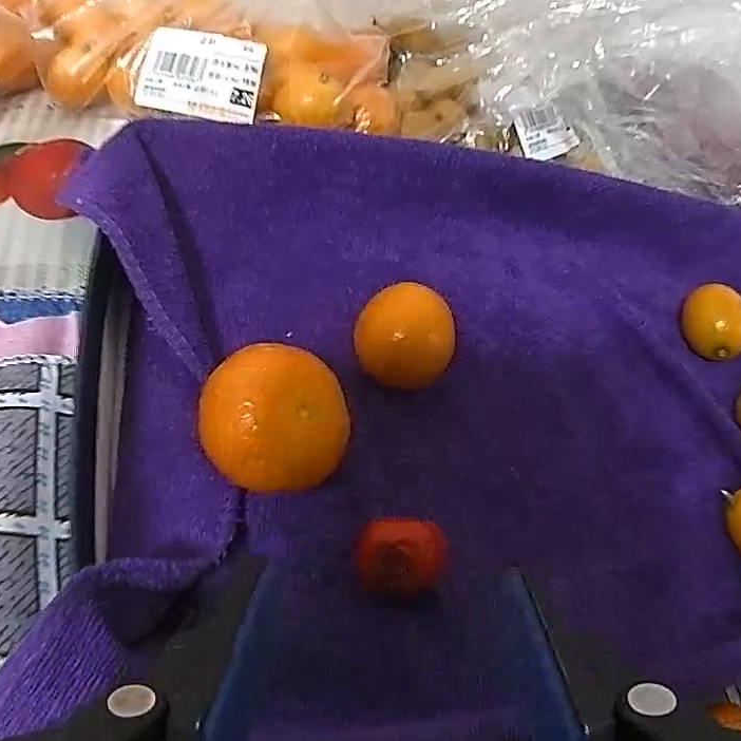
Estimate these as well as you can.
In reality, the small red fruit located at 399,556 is 2.4 centimeters wide.
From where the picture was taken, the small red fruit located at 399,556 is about 16.5 centimeters away.
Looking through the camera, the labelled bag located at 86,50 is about 23.4 centimeters away.
